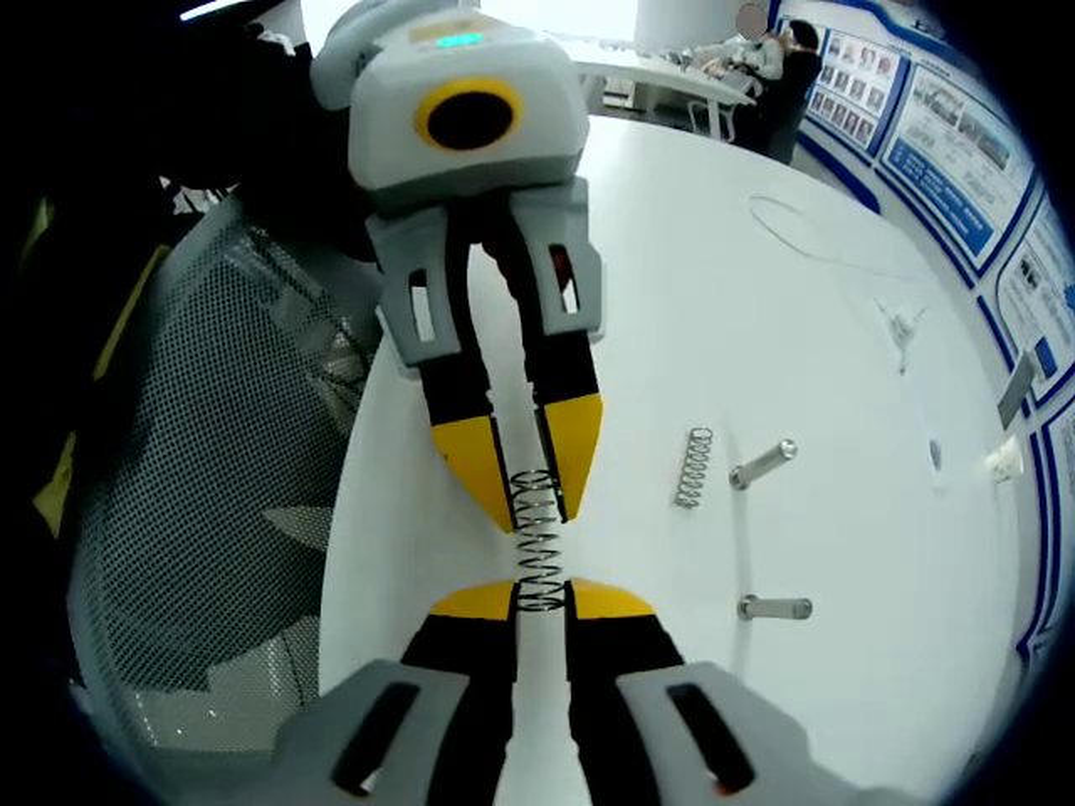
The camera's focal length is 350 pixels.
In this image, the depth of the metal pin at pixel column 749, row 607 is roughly 16.1 cm.
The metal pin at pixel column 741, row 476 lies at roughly 19.7 cm from the camera.
